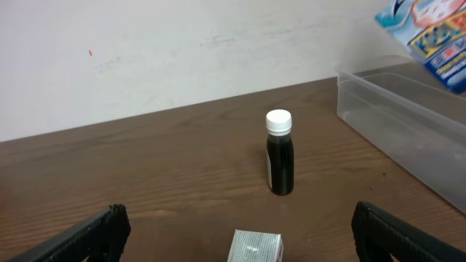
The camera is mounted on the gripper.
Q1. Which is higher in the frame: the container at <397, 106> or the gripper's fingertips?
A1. the container at <397, 106>

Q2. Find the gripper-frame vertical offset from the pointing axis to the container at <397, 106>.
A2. down 3.5 centimeters

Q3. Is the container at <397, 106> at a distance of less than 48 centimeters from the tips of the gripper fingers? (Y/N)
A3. Y

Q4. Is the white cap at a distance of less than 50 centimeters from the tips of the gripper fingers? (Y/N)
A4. Y

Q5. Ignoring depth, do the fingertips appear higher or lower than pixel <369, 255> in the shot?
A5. higher

